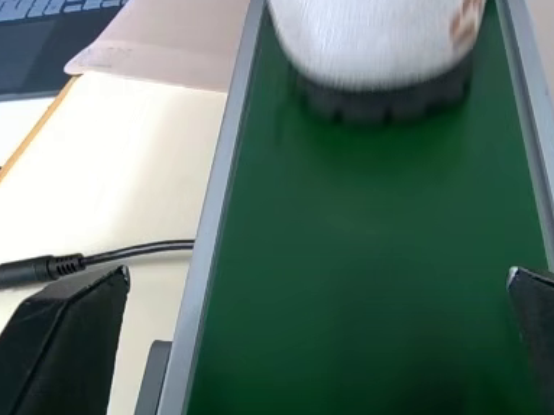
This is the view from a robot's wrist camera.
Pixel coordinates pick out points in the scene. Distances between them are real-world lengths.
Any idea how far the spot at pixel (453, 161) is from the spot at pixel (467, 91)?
25 mm.
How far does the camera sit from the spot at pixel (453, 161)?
149 mm.
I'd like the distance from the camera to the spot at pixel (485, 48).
178 mm.
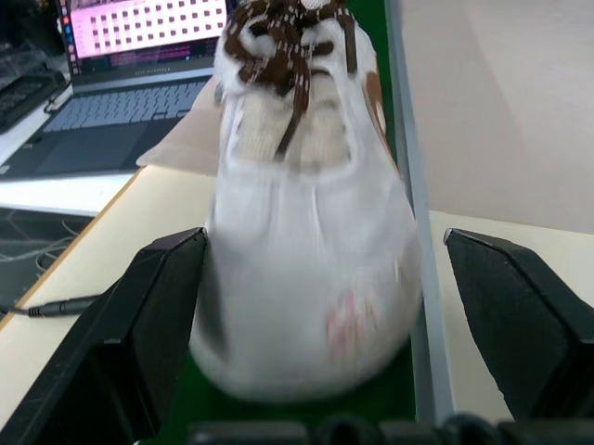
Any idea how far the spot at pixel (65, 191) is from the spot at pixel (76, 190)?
14 mm.
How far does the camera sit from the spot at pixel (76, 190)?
421 mm.
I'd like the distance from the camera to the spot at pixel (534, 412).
68 mm.
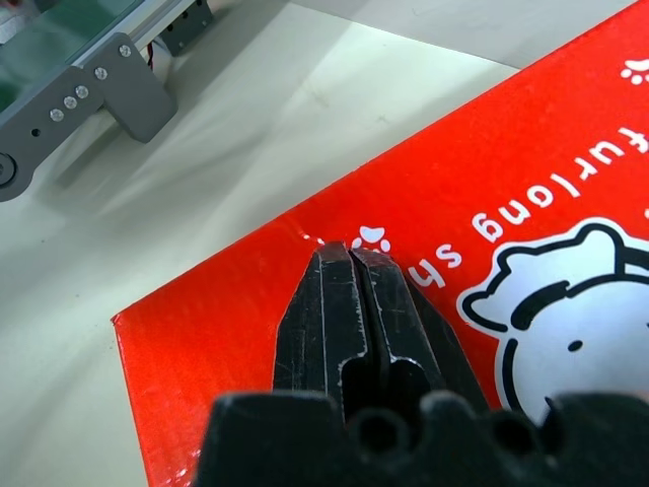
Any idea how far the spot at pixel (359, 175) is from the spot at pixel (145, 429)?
91 mm.
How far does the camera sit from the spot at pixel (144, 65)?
248 mm.
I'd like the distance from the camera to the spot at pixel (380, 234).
113 mm.
